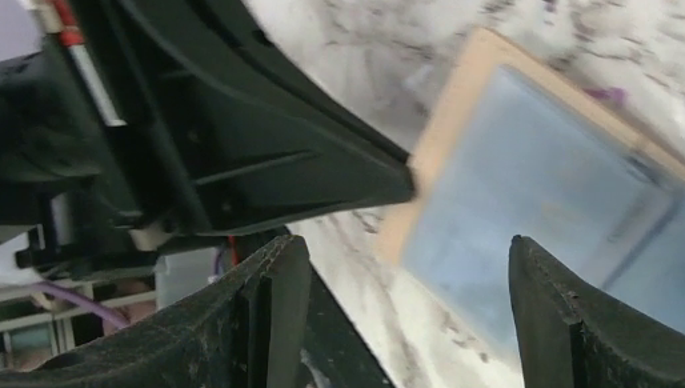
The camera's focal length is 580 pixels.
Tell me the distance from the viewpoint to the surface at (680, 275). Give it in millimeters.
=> Roughly 148 mm.
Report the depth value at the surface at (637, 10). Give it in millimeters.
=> 150 mm or so.
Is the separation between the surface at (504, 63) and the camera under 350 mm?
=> Yes
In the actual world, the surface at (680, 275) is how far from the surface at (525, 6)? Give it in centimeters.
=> roughly 10.0 cm
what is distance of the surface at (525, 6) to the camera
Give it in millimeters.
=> I'd estimate 187 mm.
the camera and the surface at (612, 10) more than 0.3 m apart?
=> No
